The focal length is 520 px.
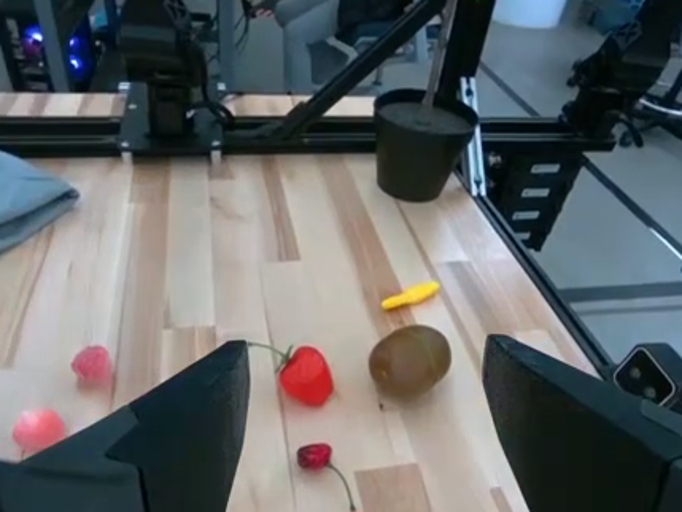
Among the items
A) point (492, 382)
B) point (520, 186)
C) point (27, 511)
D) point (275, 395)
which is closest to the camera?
point (27, 511)

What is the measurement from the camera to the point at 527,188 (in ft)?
2.680

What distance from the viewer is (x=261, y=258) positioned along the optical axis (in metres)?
0.518

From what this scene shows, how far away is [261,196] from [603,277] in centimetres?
185.4

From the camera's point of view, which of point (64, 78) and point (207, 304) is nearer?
point (207, 304)

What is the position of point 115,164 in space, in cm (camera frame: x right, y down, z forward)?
(-27.6, -11.1, 61.7)

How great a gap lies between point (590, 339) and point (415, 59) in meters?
2.408

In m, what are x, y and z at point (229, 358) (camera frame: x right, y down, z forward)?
(-0.020, 0.019, 0.093)

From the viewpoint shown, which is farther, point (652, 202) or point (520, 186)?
point (652, 202)

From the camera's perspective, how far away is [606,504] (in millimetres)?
69

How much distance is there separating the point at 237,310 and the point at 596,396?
40.4 cm

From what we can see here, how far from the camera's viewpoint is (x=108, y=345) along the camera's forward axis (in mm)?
408

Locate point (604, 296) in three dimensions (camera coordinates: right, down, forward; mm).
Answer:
(994, 154, 1982)

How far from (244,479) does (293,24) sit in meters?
2.283

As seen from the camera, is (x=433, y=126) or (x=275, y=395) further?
(x=433, y=126)

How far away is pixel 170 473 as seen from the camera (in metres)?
0.063

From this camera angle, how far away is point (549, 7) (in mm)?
4365

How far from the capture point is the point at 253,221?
56.4cm

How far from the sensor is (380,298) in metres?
0.496

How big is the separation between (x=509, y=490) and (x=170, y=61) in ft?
1.718

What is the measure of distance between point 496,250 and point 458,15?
27.9cm

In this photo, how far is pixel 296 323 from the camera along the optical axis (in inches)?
17.91

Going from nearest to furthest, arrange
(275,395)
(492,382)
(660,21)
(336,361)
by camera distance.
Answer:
(492,382) < (275,395) < (336,361) < (660,21)
